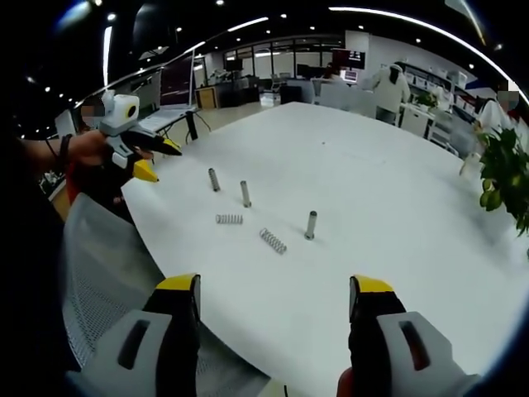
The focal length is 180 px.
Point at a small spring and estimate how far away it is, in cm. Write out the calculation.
Position in the image: (267, 236)
Edges: (260, 230), (284, 251)
Apparent size = √((284 − 260)² + (251 − 230)²) = 32 px
True size ≈ 5.4 cm
Distance from the camera = focal length × true size / apparent size = 180 × 5.4 / 32 = 30.4 cm
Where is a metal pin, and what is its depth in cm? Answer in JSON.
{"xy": [309, 235], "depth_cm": 28.4}
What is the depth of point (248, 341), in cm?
17.2
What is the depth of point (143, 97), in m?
3.71
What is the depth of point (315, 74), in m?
4.07
